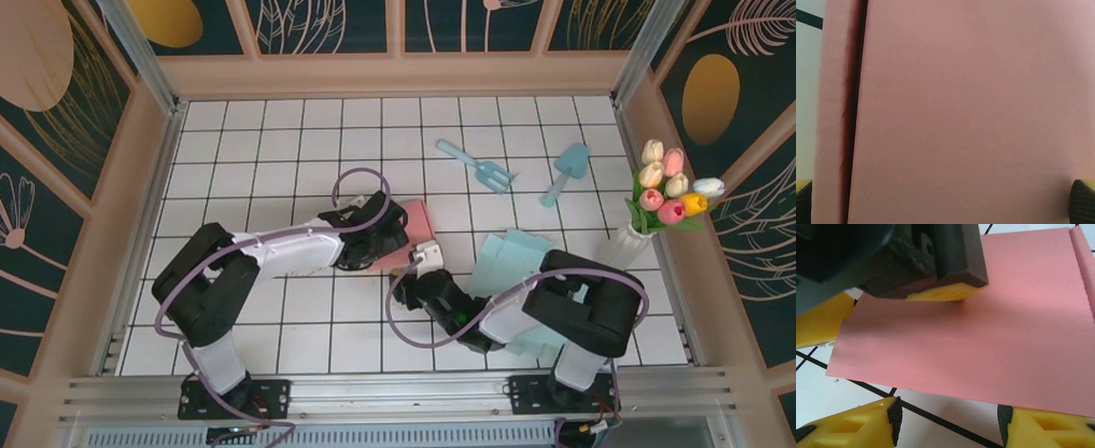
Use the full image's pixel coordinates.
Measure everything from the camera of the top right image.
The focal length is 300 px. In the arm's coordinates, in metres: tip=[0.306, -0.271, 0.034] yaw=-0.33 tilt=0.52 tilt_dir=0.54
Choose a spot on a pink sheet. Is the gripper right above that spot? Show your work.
Pink sheet: pixel (1003, 92)
Where the gripper would land: (946, 193)
Error right in the picture ≈ 0.017 m
Error up in the picture ≈ 0.032 m
Picture right, in the arm's axes = (cos(yaw), sin(yaw)) = (cos(-0.33), sin(-0.33)) = (0.946, -0.324)
Picture up, in the arm's axes = (-sin(yaw), cos(yaw)) = (0.324, 0.946)
Move = error right * picture right + error up * picture up = 0.017 * (0.946, -0.324) + 0.032 * (0.324, 0.946) = (0.026, 0.025) m
Target = tip + move = (0.306, -0.271) + (0.026, 0.025) = (0.332, -0.246) m
Distance to move = sqrt(0.026^2 + 0.025^2) = 0.036 m
Lined up (within 0.02 m)? 0.036 >= 0.02, so no
